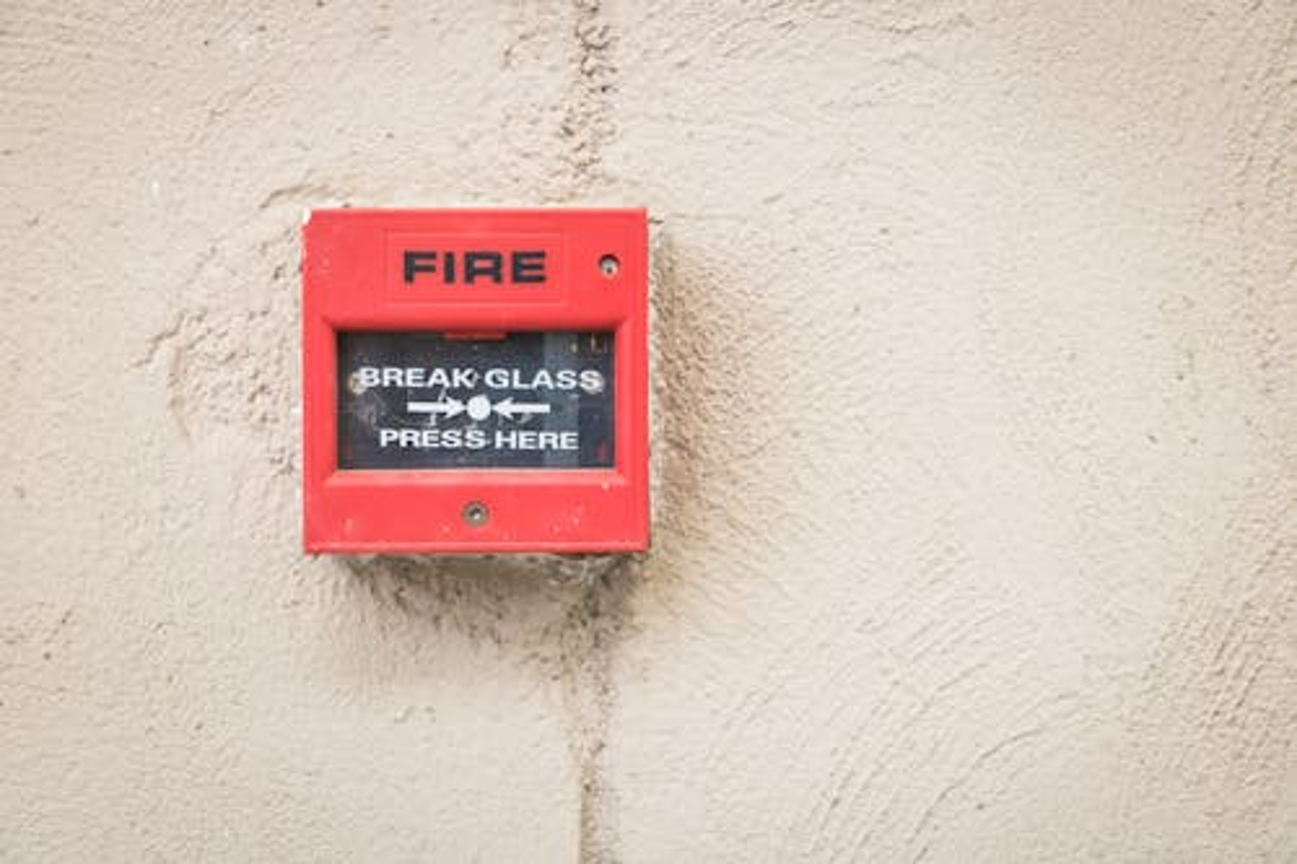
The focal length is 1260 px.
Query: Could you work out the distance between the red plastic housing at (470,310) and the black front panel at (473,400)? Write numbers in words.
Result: Twenty-four millimetres.
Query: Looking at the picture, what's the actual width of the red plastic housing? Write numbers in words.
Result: Eighty-eight millimetres.
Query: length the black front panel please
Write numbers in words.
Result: Seventy-one millimetres.
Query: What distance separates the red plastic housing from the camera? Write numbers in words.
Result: Three hundred twenty-two millimetres.
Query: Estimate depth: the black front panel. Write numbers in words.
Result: Three hundred twenty-eight millimetres.
